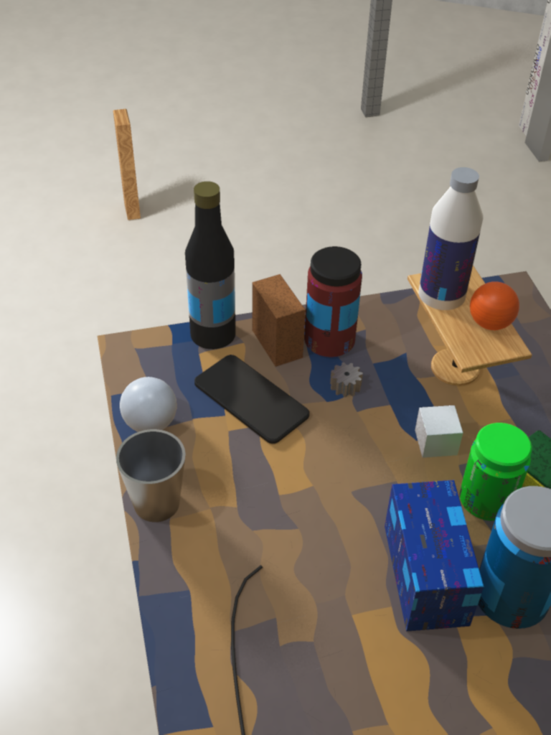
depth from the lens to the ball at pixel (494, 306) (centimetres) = 108.0
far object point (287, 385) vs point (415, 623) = point (287, 385)
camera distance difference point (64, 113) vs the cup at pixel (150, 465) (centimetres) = 221.4
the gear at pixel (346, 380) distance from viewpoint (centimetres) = 116.5
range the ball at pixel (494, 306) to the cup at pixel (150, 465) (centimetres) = 42.9
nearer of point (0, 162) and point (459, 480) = point (459, 480)
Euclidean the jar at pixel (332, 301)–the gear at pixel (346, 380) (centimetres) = 10.0
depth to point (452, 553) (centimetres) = 92.9
